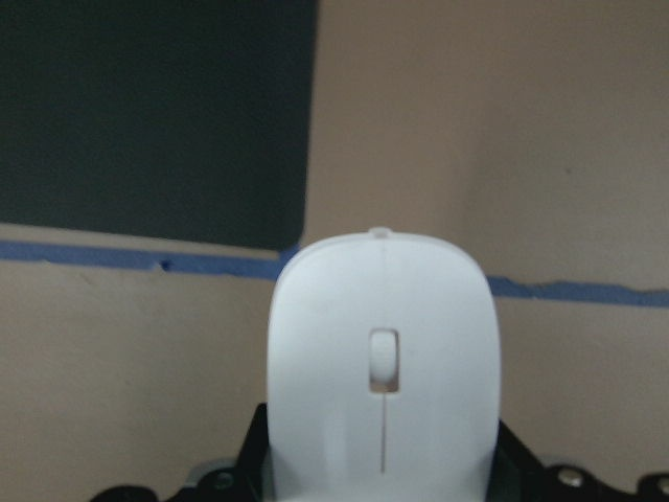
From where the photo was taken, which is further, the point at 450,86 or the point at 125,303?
the point at 125,303

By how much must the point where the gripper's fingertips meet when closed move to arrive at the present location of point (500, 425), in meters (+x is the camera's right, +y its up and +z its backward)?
(0.034, 0.009, 0.025)

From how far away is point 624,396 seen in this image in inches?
9.76

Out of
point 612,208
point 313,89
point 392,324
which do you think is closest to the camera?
point 392,324

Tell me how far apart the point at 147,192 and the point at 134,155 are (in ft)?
0.056

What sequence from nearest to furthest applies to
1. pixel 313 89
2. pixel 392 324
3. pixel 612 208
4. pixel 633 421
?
pixel 392 324 < pixel 313 89 < pixel 612 208 < pixel 633 421

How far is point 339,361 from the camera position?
0.403ft

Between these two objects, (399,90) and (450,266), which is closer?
(450,266)

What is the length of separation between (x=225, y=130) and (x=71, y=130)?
0.217ft

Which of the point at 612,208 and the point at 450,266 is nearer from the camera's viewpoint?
the point at 450,266

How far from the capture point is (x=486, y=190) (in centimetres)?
22.1

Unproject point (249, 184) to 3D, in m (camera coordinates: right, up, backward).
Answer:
(-0.039, 0.029, -0.215)

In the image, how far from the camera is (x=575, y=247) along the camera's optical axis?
22.9 centimetres

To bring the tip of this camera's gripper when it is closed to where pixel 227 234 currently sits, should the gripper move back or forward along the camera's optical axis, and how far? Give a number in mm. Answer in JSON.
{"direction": "forward", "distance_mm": 62}

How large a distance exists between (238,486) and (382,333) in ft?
0.157

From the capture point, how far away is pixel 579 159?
22.2 cm

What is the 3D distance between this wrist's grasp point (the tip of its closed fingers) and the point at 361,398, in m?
0.041

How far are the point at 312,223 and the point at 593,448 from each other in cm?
19.1

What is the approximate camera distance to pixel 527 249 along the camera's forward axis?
0.228 metres

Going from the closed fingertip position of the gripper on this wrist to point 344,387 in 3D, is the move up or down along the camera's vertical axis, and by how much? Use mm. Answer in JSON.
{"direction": "up", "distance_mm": 23}

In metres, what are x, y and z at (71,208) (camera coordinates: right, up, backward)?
(-0.120, 0.019, -0.219)

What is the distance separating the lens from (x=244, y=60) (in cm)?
19.8

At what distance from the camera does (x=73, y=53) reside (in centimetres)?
19.7

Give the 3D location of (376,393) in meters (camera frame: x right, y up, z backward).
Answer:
(0.010, -0.037, -0.125)

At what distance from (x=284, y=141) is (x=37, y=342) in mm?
160

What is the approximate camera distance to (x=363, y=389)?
0.407 ft

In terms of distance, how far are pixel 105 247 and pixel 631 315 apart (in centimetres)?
25.4
